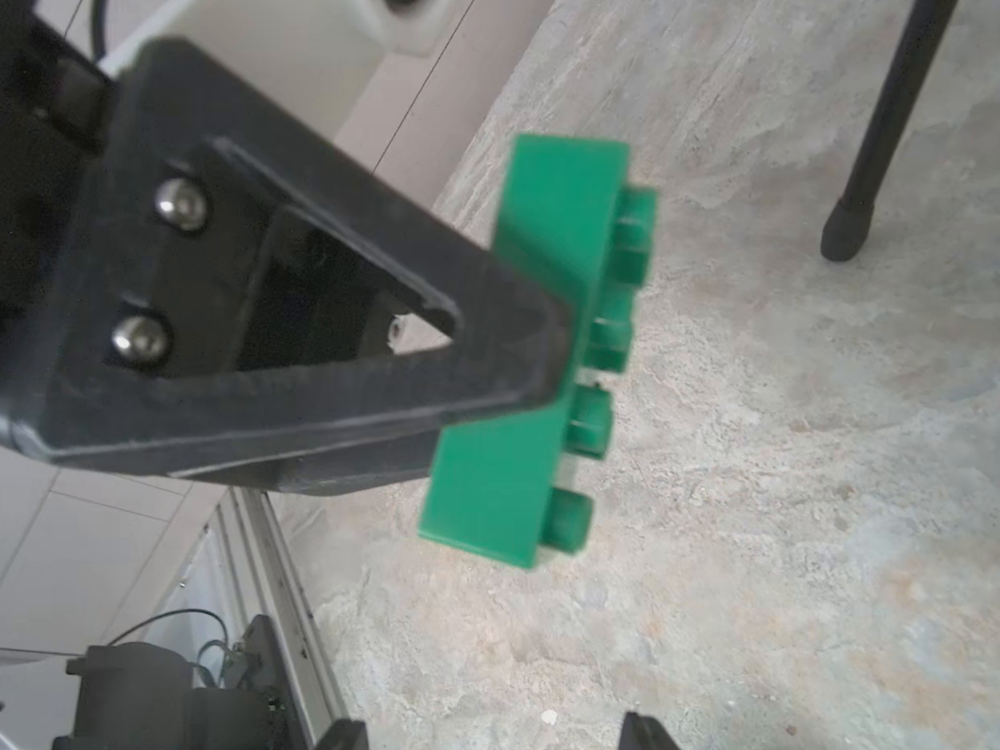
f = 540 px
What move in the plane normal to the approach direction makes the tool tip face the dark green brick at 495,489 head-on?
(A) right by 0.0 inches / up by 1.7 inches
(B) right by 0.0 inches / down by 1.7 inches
A
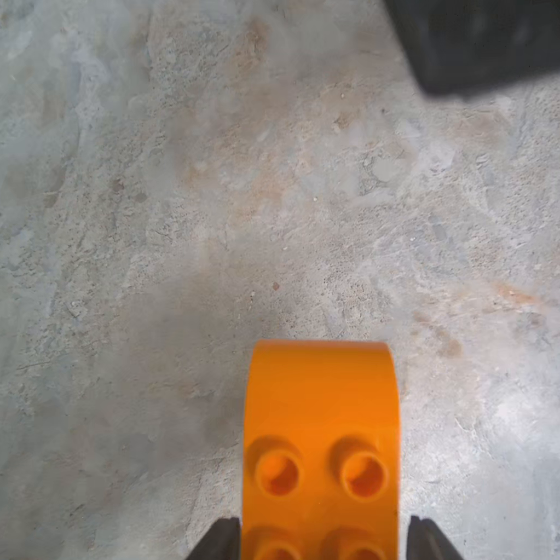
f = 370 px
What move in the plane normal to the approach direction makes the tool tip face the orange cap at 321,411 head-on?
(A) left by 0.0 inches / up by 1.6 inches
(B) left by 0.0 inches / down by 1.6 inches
A
